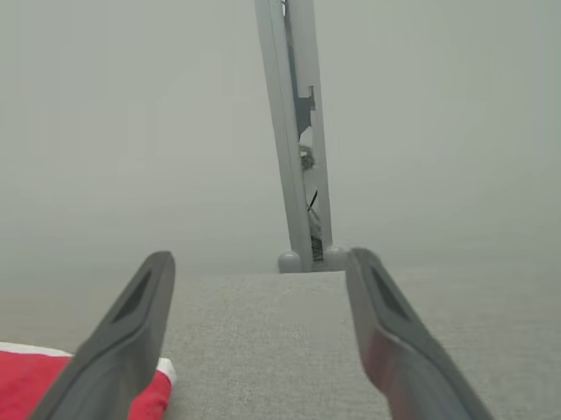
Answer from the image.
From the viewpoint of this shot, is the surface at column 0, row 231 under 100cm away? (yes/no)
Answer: yes
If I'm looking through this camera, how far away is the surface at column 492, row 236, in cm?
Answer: The camera is 68.3cm from the surface at column 492, row 236.
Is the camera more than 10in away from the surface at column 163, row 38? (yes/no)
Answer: yes
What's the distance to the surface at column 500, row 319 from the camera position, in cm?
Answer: Roughly 32.2cm.
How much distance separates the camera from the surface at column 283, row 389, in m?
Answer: I'd say 0.273m.
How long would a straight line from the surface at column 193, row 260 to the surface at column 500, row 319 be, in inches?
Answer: Roughly 20.9in.
